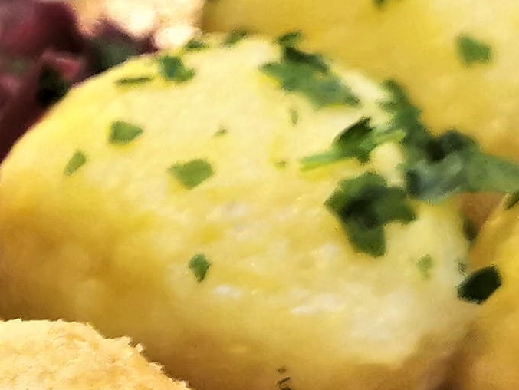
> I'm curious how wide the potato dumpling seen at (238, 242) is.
around 2.0 inches
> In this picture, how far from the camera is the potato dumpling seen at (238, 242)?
around 7.2 inches
